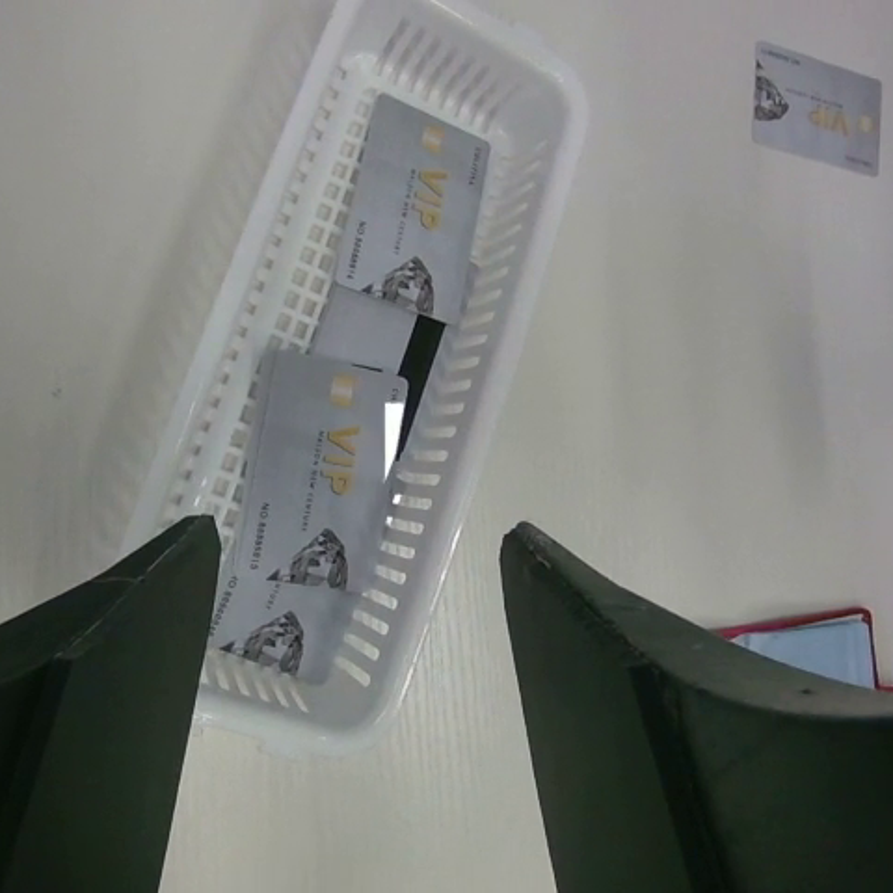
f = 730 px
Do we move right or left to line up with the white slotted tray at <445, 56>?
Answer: right
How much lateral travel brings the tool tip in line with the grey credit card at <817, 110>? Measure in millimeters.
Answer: 239 mm right
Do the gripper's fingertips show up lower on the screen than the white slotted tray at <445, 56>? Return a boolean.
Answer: true
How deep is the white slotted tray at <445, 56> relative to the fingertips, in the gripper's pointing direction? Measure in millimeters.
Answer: approximately 226 mm
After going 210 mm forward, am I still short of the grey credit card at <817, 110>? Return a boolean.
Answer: true
